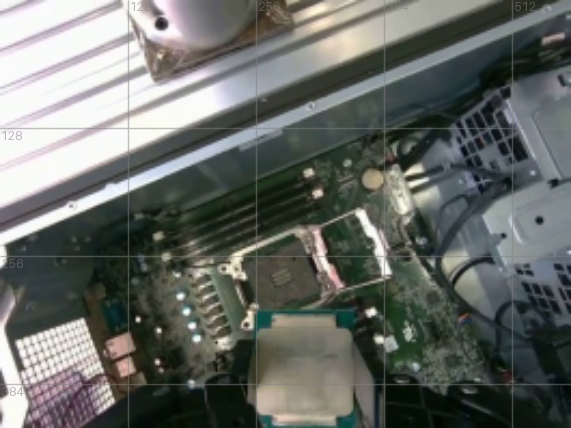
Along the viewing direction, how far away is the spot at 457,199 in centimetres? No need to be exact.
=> Depth: 34 centimetres.
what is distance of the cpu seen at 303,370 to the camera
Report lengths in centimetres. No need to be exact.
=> Maybe 15 centimetres.
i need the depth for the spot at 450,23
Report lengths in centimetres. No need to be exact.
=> The depth is 19 centimetres.
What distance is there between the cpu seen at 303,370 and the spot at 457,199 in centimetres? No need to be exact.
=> Around 26 centimetres, point to point.
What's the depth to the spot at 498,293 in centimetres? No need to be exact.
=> 34 centimetres, roughly.
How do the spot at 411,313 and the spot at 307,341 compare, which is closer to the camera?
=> That would be the spot at 307,341.
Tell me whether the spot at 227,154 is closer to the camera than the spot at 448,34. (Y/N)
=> N.
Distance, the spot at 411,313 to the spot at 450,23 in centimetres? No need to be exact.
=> The distance is about 24 centimetres.
